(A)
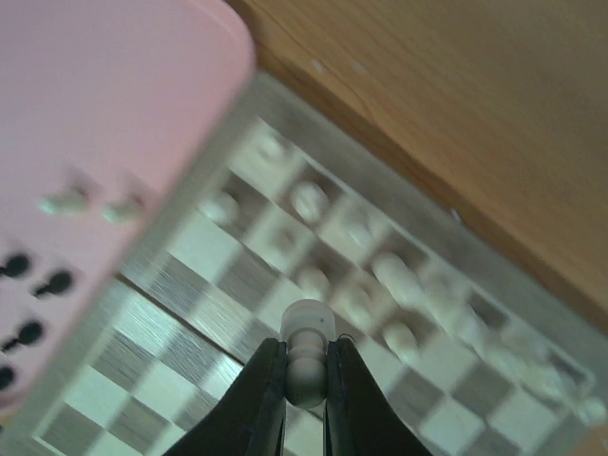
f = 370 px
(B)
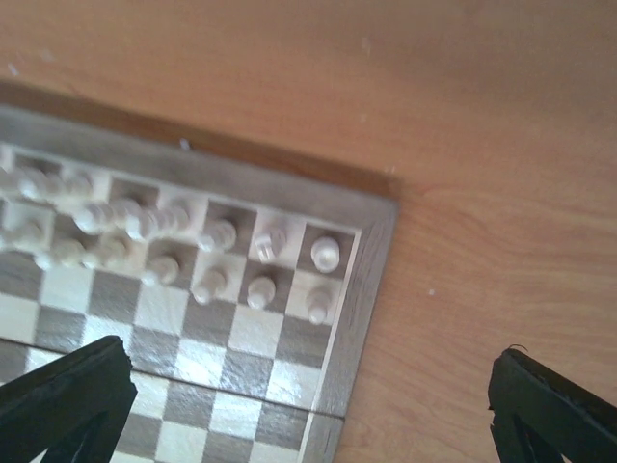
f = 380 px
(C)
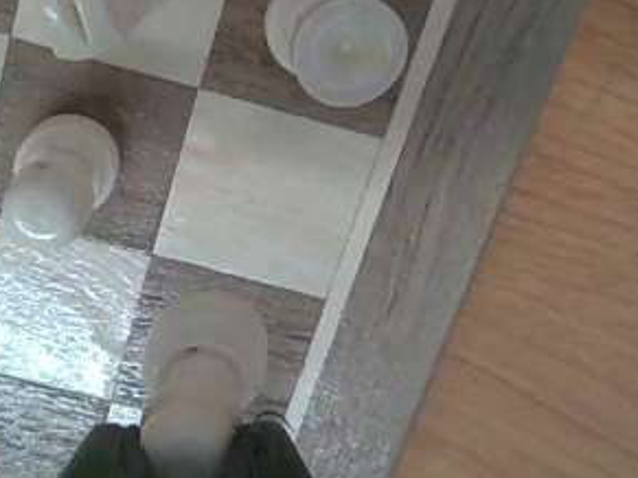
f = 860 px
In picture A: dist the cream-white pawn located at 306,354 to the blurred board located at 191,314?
approx. 14.9 centimetres
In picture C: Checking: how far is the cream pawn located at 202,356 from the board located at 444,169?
approx. 5.8 centimetres
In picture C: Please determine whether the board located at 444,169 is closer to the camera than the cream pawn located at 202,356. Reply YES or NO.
NO
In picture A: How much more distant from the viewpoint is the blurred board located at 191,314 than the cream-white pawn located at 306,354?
approx. 13.1 centimetres
